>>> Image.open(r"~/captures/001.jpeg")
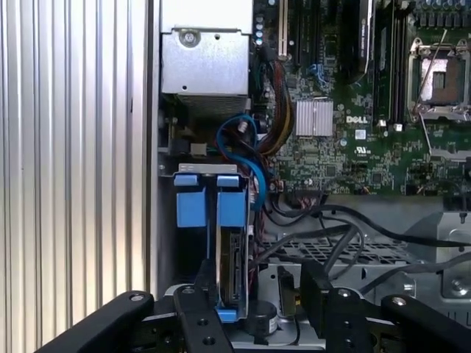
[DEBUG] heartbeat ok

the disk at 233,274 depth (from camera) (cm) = 22.8
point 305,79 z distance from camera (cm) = 34.8
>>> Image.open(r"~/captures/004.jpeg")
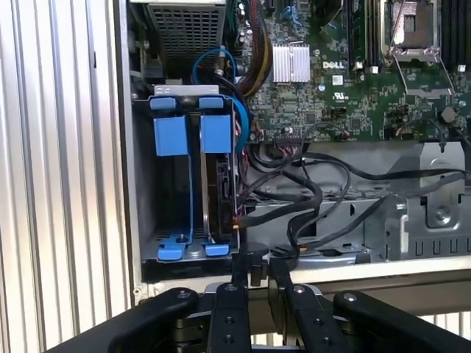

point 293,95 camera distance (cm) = 34.3
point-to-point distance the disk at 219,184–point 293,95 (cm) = 18.6
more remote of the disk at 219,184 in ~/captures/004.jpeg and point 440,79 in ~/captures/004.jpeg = point 440,79 in ~/captures/004.jpeg
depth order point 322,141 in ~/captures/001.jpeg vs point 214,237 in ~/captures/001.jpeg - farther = point 322,141 in ~/captures/001.jpeg
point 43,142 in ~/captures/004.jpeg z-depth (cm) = 33.9
